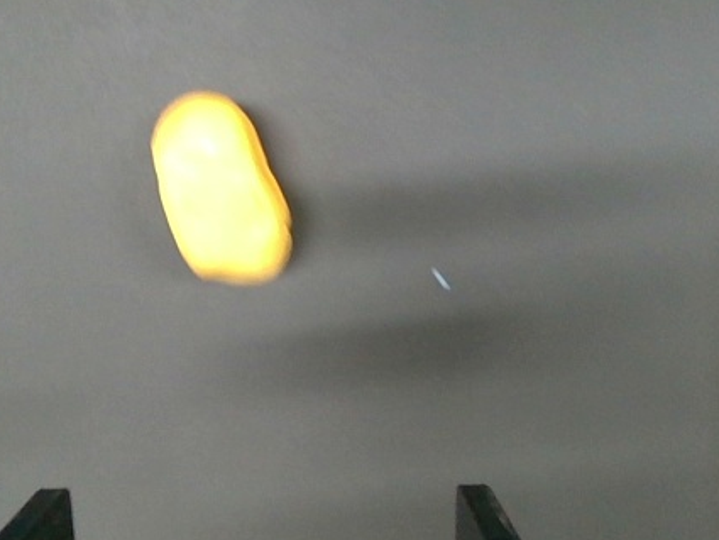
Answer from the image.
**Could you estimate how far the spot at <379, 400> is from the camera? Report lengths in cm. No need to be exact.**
38 cm

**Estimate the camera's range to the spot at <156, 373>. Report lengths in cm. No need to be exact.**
36 cm

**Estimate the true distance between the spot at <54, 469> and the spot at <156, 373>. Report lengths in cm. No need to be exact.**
9 cm

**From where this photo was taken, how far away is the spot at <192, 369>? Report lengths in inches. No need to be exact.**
14 in

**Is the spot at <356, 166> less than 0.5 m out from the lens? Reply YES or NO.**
YES

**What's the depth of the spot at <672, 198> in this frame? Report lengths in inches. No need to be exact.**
14 in

